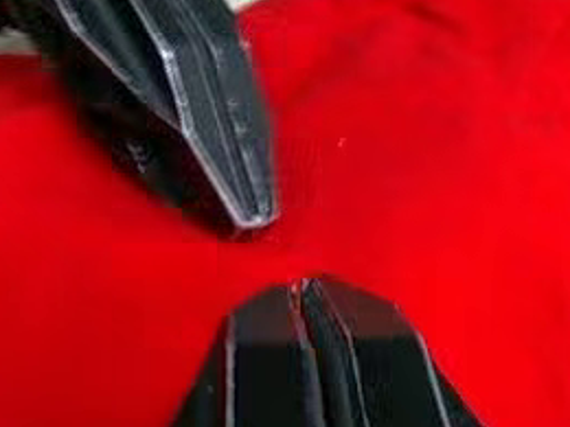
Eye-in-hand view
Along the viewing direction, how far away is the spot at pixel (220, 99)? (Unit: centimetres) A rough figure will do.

~14 centimetres

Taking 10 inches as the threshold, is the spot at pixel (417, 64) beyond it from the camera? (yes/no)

no

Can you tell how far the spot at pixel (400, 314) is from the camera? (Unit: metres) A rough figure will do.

~0.08 metres

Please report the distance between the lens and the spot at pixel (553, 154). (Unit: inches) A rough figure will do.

~6 inches

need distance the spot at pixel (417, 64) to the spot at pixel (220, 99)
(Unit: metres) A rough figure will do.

~0.04 metres

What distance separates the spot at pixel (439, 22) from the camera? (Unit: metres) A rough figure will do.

~0.19 metres

